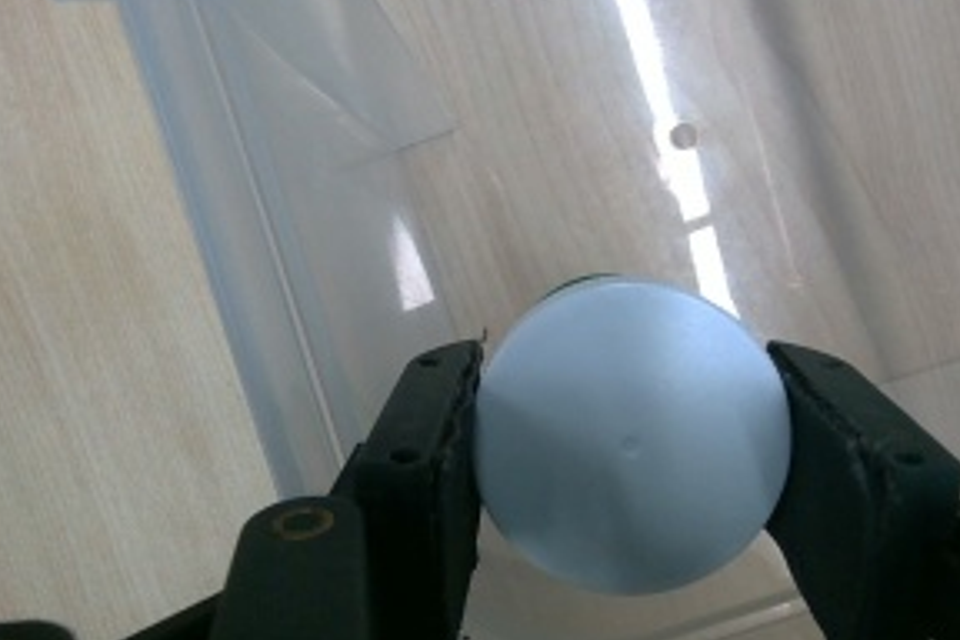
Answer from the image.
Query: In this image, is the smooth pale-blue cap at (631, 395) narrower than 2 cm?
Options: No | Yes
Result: No
